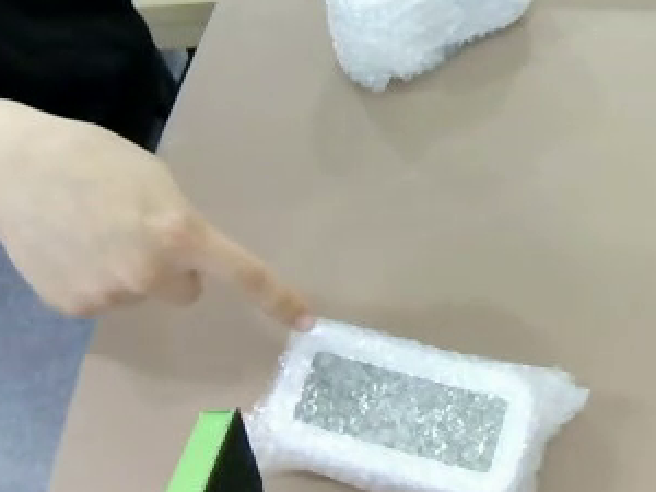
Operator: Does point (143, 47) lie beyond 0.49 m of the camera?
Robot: Yes.
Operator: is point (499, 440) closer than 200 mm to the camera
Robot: No.
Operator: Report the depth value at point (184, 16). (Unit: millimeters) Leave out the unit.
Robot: 1702
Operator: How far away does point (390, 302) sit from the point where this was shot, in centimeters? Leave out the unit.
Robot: 50.3
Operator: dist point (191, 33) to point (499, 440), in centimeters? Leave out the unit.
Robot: 152.5
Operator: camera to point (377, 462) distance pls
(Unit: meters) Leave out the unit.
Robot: 0.401
